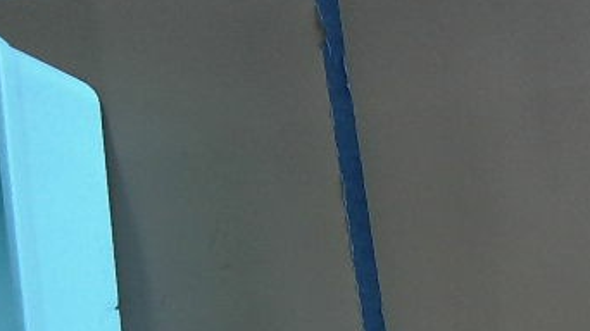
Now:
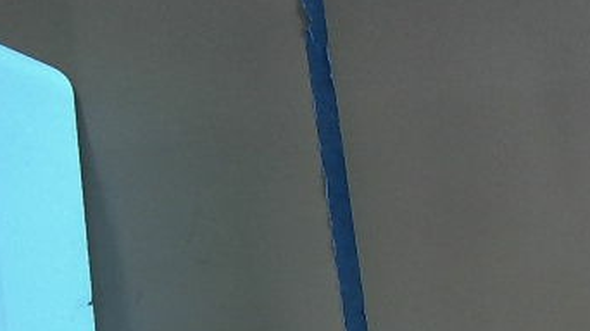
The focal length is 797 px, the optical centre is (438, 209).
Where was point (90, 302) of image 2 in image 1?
[117, 307]
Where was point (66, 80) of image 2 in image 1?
[94, 93]
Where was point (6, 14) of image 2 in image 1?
[34, 30]
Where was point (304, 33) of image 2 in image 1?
[321, 45]
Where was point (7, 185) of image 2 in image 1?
[44, 192]
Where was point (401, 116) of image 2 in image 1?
[415, 123]
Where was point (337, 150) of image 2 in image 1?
[354, 157]
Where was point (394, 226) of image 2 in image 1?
[410, 230]
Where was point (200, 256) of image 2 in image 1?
[223, 260]
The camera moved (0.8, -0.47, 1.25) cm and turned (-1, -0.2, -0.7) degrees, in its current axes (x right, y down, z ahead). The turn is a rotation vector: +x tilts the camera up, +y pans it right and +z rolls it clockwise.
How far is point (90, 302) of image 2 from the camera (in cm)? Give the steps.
Same point in image 1: (117, 307)
Lens distortion: small
Without the rotation = (117, 307) rotated by (1, 0.2, 0.7) degrees = (120, 289)
Shift in x = 120 - 90 = 30 px
Pixels from centre = 120 - 438 = -318 px
Depth = (focal length · move right - pixels from centre · move ahead) / shift = (797 · 0.8 - (-318) · 1.25) / 30 = (637.6 - (-397.5)) / 30 = 1035.1 / 30 = 34.5 cm
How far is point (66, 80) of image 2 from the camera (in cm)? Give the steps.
Same point in image 1: (94, 93)
Lens distortion: small
Without the rotation = (94, 93) rotated by (1, 0.2, 0.7) degrees = (98, 75)
Shift in x = 98 - 66 = 32 px
Pixels from centre = 98 - 438 = -340 px
Depth = (focal length · move right - pixels from centre · move ahead) / shift = (797 · 0.8 - (-340) · 1.25) / 32 = (637.6 - (-425)) / 32 = 1062.6 / 32 = 33.2 cm
